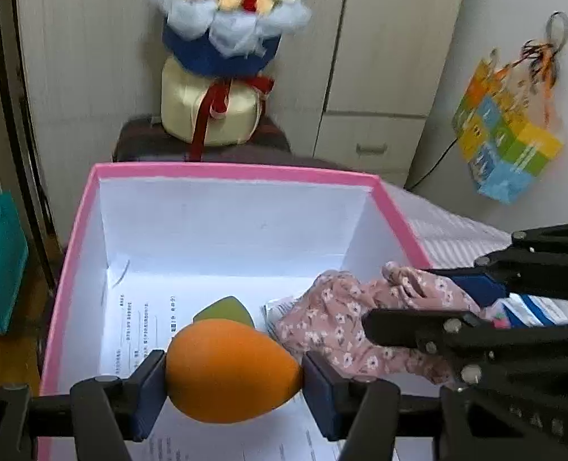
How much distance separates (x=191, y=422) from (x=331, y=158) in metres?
1.001

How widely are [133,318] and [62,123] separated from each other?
0.732 m

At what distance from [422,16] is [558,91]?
15.93 inches

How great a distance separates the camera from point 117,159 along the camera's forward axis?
30.62 inches

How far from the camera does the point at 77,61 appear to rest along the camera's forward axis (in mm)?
762

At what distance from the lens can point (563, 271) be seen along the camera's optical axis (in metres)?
0.155

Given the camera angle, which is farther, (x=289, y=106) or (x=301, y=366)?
(x=289, y=106)

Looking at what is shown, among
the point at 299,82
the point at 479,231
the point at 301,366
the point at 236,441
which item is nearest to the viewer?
the point at 301,366

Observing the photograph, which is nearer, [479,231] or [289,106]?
[479,231]

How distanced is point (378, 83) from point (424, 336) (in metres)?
1.017

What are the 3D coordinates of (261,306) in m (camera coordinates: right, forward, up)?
(-0.017, 0.331, -0.061)

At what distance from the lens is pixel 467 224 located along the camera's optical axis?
549 mm

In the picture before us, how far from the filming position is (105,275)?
0.998 feet

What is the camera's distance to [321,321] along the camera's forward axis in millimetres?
184

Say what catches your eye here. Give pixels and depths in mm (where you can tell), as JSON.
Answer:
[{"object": "green sponge", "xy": [224, 309]}, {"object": "orange egg-shaped sponge", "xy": [230, 379], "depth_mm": 130}, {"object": "flower bouquet", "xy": [227, 28], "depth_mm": 566}, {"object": "open pink box", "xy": [227, 173], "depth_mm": 285}, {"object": "white packet", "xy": [278, 309]}, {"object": "scrunchie", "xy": [339, 320], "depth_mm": 181}]

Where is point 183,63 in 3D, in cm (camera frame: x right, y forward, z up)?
(-15.9, 64.3, 28.0)

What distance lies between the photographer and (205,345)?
135mm

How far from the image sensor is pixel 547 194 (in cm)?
77.4
